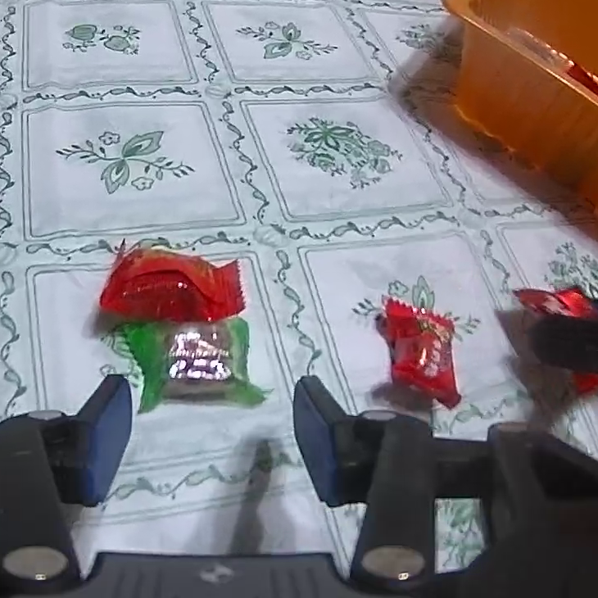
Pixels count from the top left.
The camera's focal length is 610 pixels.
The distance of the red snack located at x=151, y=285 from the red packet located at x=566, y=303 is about 15.5 cm.
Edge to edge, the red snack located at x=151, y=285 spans 2.2 cm.
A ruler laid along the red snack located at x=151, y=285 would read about 4.5 cm.
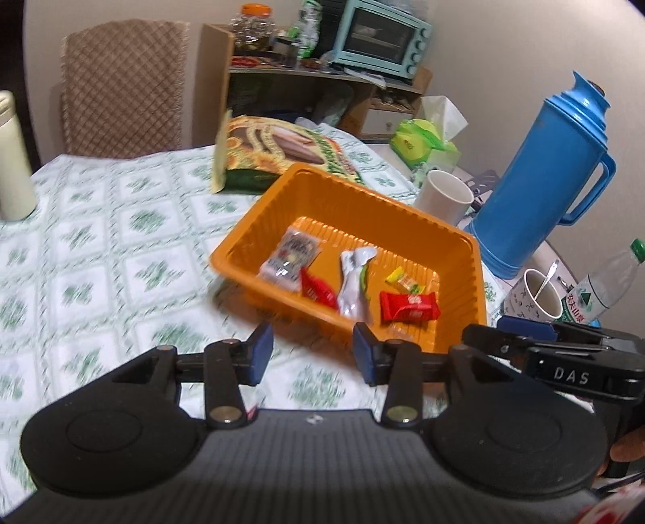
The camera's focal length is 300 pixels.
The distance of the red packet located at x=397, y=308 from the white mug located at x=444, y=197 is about 19.0 cm.
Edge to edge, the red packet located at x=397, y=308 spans 3.1 cm.
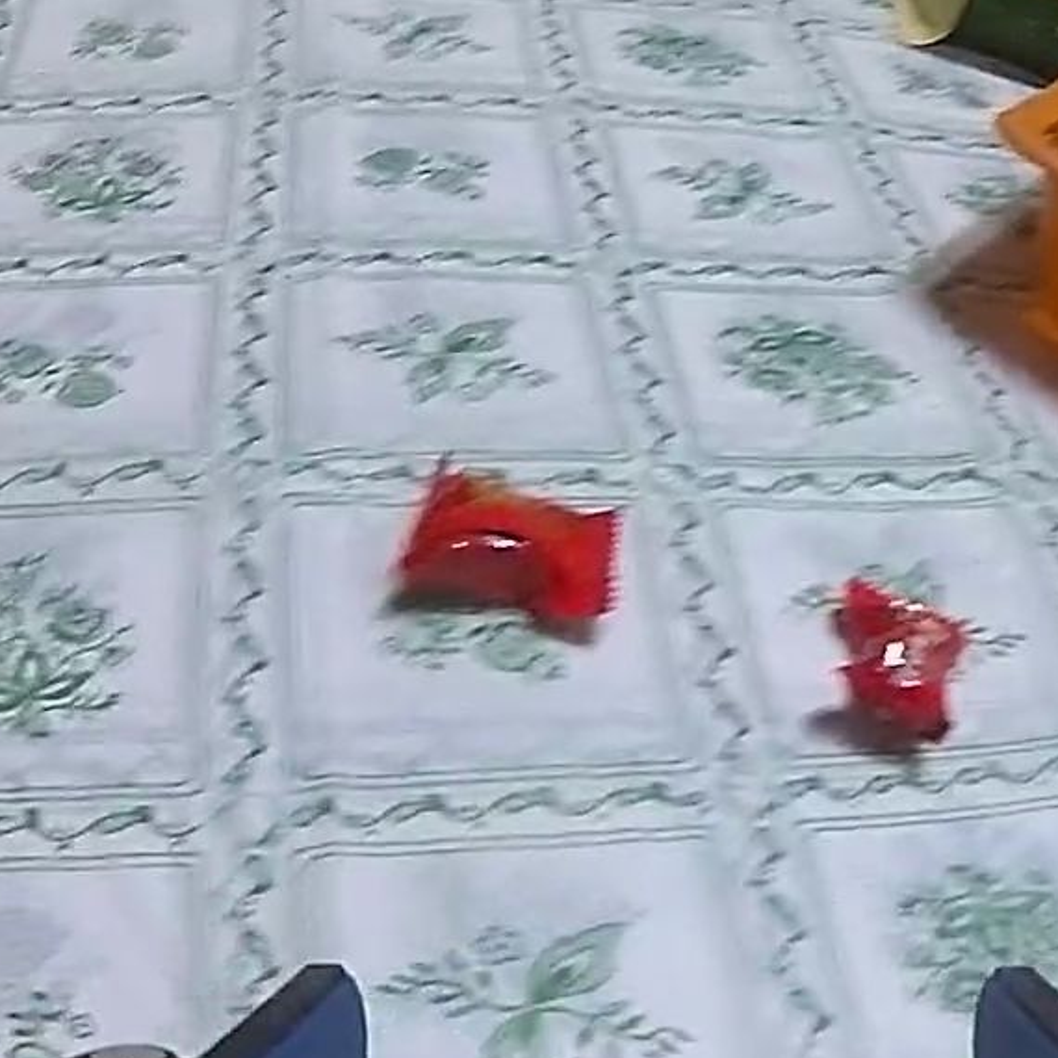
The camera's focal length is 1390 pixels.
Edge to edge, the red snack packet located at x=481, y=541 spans 2.4 cm.
